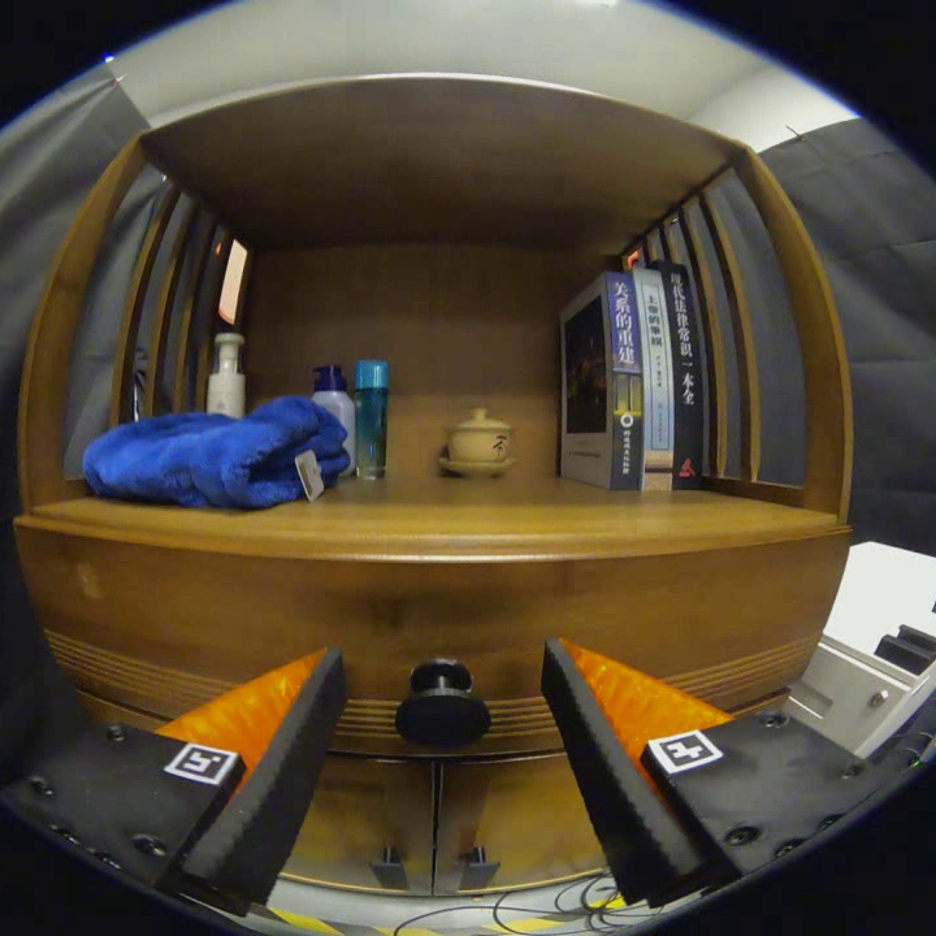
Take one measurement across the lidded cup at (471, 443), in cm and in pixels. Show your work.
Actual span ≈ 7.7 cm
Edges: (443, 443), (510, 443)
Span in pixels = 510 − 443 = 67 px
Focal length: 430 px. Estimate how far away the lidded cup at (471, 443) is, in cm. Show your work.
Depth = focal length × actual span ÷ span in pixels = 430 × 7.7 ÷ 67 = 49.4 cm
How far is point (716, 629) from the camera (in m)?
0.203
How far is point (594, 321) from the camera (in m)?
0.413
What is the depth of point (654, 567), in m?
0.196
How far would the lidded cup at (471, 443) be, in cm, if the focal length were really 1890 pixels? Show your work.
Depth = focal length × actual span ÷ span in pixels = 1890 × 7.7 ÷ 67 = 217.2 cm
